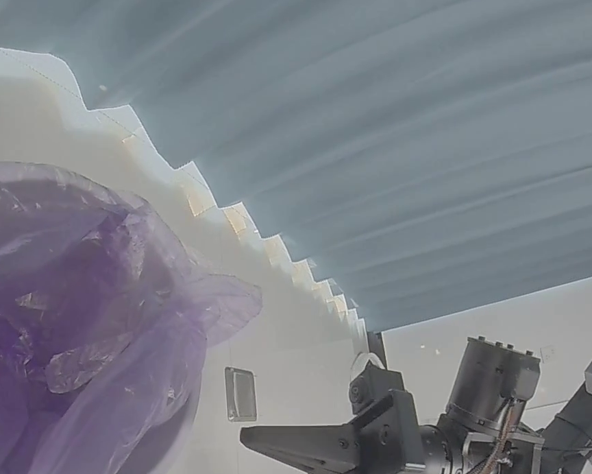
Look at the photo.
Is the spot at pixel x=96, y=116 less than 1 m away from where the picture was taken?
yes
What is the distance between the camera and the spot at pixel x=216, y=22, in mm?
529 mm
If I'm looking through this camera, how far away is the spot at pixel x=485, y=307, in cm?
184.3 cm
